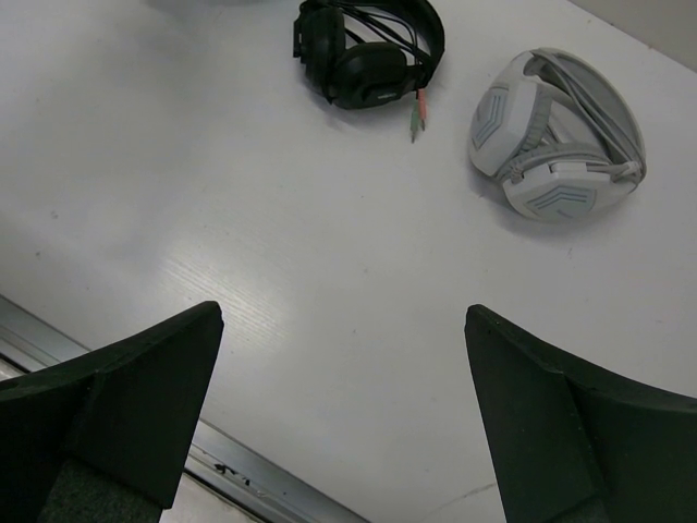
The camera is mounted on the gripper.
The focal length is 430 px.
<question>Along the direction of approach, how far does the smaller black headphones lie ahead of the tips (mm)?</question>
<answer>Roughly 338 mm</answer>
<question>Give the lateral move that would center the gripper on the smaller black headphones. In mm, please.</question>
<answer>10 mm to the right</answer>
